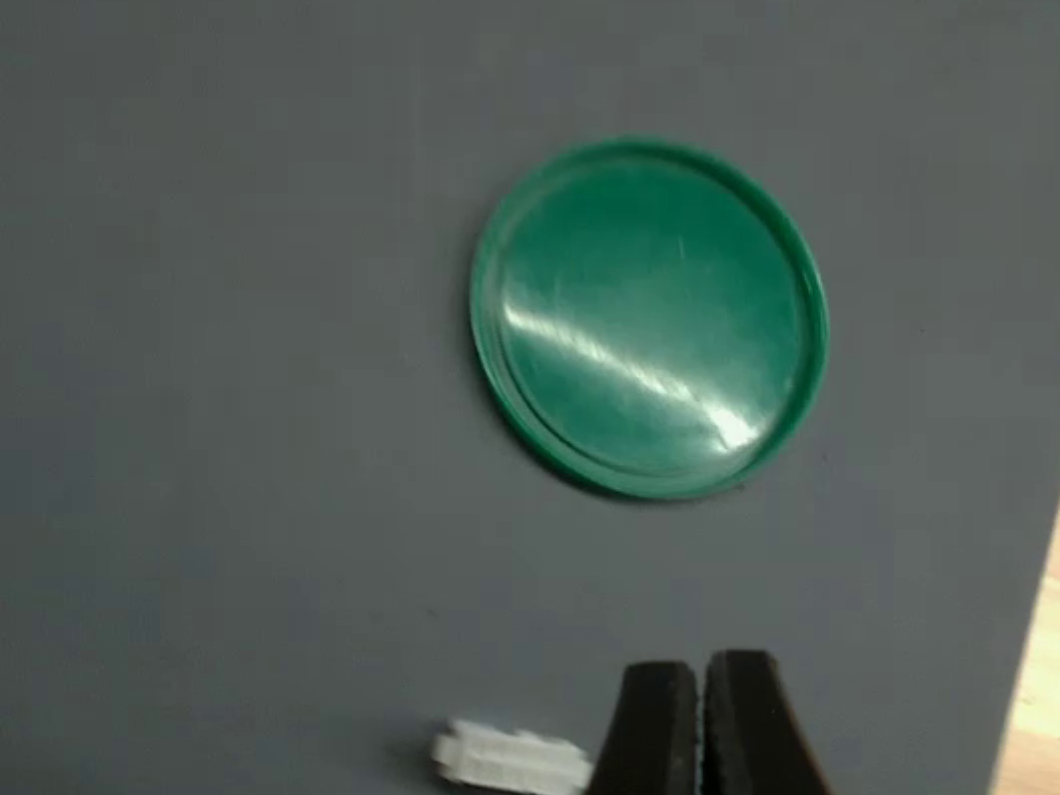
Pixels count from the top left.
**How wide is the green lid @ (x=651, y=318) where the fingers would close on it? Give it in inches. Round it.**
3 in.

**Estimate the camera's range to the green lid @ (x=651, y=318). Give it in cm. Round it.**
28 cm.

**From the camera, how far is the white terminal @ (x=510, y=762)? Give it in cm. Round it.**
24 cm.

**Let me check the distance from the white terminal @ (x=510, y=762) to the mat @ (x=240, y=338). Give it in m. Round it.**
0.11 m.

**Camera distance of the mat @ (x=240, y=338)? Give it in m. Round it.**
0.26 m.

